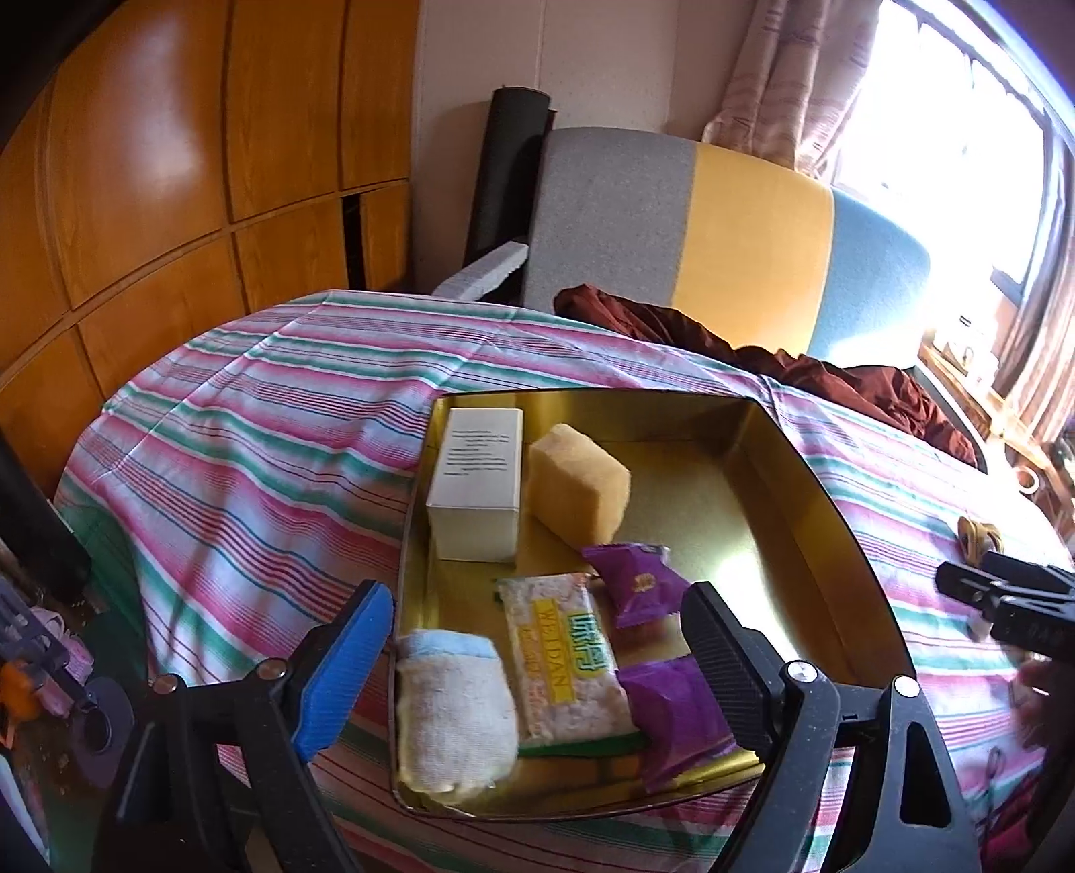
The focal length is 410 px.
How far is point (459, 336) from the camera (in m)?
0.486
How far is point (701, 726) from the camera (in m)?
0.147
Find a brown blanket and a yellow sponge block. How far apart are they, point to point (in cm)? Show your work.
Brown blanket: at (871, 386), depth ≈ 54.6 cm
Yellow sponge block: at (576, 486), depth ≈ 24.1 cm
Gap across the image ≈ 60.3 cm
Depth gap = 54.6 - 24.1 = 30.5 cm
Total distance = √(gap across the image² + depth gap²) = √(60.3² + 30.5²) = 67.6 cm
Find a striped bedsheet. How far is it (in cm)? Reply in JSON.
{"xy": [240, 483], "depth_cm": 27.5}
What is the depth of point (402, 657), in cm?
15.2
